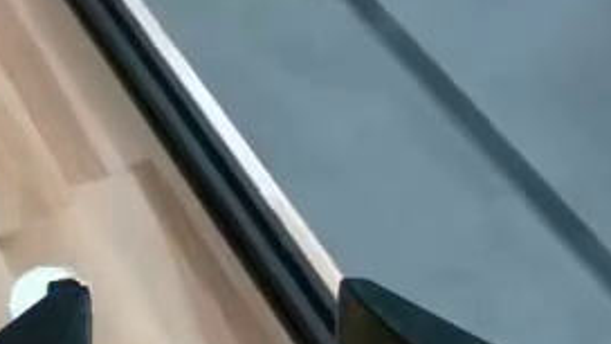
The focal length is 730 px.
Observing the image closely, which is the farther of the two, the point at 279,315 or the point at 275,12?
the point at 275,12

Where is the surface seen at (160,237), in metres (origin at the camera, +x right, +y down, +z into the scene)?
(-0.067, 0.030, 0.332)

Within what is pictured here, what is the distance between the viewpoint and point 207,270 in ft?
1.086

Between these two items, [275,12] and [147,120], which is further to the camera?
[275,12]

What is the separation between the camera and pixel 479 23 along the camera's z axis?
1.921 metres

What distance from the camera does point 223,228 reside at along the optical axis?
346 millimetres

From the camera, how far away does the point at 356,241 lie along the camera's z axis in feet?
4.654

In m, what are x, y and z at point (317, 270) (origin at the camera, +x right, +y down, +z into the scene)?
(0.004, 0.045, 0.337)

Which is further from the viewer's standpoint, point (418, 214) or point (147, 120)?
point (418, 214)

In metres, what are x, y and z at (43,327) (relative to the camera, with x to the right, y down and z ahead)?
(-0.031, 0.019, 0.084)

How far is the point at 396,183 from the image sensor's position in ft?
5.036

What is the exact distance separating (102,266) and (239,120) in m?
1.185

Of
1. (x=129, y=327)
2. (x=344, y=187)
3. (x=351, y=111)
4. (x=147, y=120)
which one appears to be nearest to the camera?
(x=129, y=327)

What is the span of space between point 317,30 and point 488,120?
0.427 m

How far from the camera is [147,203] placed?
1.113 feet

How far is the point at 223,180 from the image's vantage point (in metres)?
0.347

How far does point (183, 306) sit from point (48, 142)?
0.104 meters

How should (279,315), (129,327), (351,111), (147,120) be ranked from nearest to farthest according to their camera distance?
1. (129,327)
2. (279,315)
3. (147,120)
4. (351,111)

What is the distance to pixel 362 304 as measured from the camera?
98 mm

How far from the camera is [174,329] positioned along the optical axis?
0.309m

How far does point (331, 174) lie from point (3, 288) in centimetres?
121.5

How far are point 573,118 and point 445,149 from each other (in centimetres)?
37.4

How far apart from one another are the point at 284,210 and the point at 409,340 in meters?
0.270
